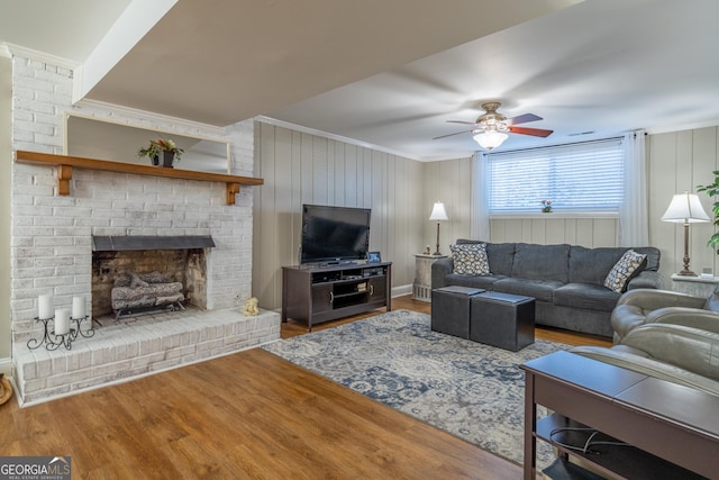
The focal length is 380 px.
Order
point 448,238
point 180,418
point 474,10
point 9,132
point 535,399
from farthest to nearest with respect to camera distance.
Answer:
point 448,238 > point 9,132 > point 180,418 > point 474,10 > point 535,399

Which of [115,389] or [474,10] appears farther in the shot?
[115,389]

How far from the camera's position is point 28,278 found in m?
2.79

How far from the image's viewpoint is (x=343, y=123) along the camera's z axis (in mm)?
4523

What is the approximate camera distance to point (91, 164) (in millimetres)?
2891

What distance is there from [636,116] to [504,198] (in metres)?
2.08

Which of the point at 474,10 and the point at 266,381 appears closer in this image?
the point at 474,10

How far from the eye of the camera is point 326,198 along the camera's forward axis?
5.18m

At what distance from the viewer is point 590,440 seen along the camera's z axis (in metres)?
1.35

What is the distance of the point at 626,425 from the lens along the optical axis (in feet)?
3.72

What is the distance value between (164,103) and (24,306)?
1.87 m

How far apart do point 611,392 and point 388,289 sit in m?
4.01

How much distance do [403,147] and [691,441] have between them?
5342 millimetres

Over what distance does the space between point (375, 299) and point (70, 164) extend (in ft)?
11.6

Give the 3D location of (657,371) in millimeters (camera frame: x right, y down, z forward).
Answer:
(1067, 470, 1345)

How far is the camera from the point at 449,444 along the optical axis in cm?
205

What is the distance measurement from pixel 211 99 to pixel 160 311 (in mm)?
2100

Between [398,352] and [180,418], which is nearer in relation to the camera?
[180,418]

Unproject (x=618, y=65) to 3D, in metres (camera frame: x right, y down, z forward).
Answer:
(1.95, -1.31, 2.83)

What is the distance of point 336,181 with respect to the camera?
531 centimetres

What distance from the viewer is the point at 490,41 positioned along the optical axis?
8.13 feet

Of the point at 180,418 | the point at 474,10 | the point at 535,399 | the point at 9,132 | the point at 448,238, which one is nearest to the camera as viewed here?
the point at 535,399

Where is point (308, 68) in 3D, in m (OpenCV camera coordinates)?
(-0.32, -1.09, 2.38)
